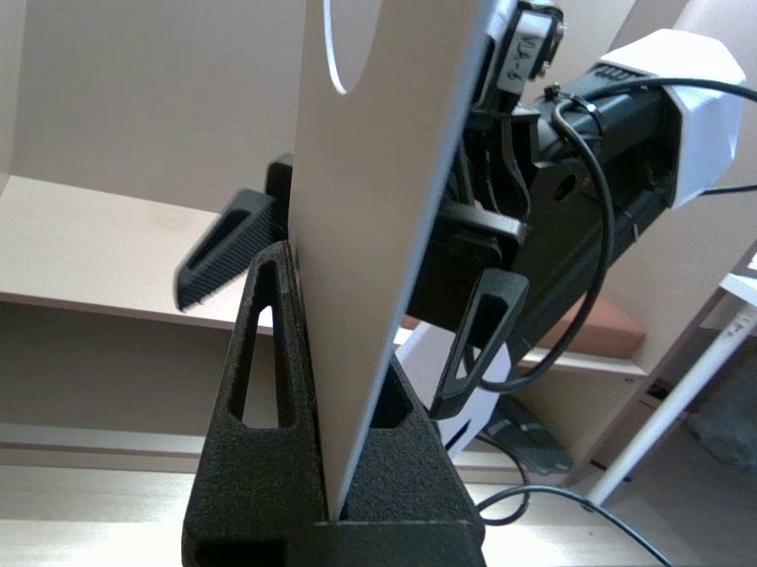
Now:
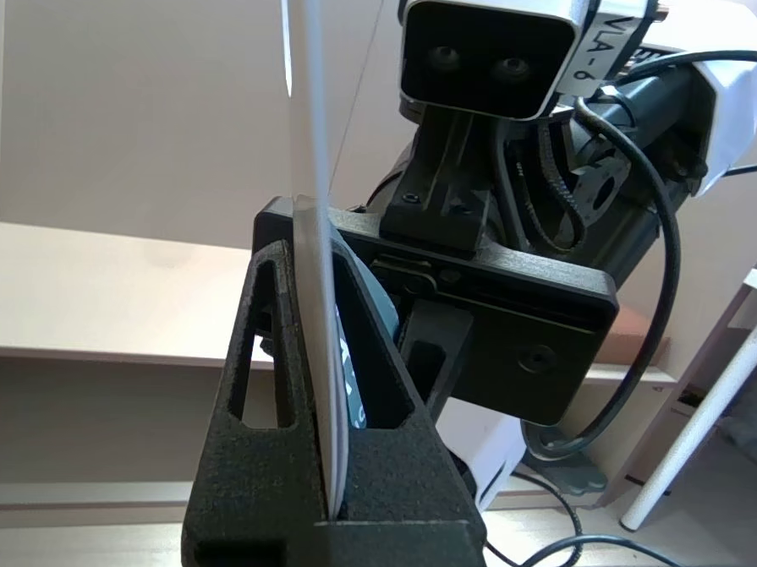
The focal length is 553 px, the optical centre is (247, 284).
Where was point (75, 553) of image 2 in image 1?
[69, 492]
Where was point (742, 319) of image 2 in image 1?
[713, 320]
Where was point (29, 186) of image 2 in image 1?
[43, 141]
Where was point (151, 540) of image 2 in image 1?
[141, 486]
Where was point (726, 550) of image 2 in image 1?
[675, 533]
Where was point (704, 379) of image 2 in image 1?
[673, 375]
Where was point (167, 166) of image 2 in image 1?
[178, 132]
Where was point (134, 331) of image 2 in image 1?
[138, 289]
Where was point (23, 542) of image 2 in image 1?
[21, 477]
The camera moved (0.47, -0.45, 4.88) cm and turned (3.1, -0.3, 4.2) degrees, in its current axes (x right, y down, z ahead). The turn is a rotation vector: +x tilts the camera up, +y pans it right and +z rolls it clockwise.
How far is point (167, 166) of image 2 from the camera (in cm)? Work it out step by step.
Same point in image 1: (178, 132)
Lens distortion: small
Without the rotation = (178, 132) rotated by (-3.1, 0.3, -4.2) degrees = (172, 169)
Disparity in x = 172 - 167 = 5 px, too small to triangulate
Depth ≈ 116.3 cm
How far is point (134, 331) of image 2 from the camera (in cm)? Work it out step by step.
Same point in image 1: (138, 289)
Lens distortion: small
Without the rotation = (138, 289) rotated by (-3.1, 0.3, -4.2) degrees = (143, 327)
Disparity in x = 143 - 134 = 9 px, too small to triangulate
Depth ≈ 95.1 cm
